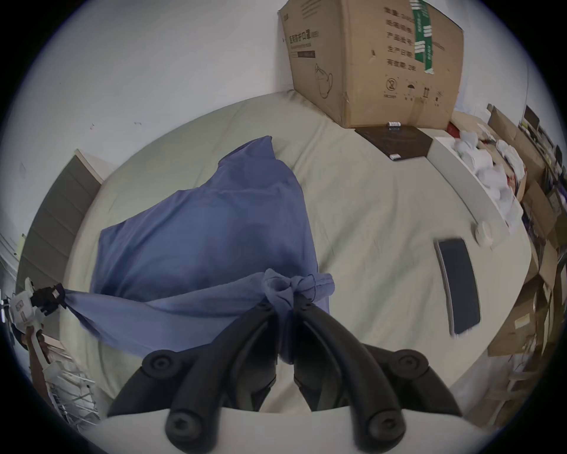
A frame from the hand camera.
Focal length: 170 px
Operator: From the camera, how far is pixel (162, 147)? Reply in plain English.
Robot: Looks like 59.9cm.
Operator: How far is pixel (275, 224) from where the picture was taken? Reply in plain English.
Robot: Approximately 25.3cm.
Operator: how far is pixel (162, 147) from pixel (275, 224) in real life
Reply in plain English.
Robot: 75.5cm or so.
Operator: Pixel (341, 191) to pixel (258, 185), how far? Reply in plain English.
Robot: Approximately 15.3cm.
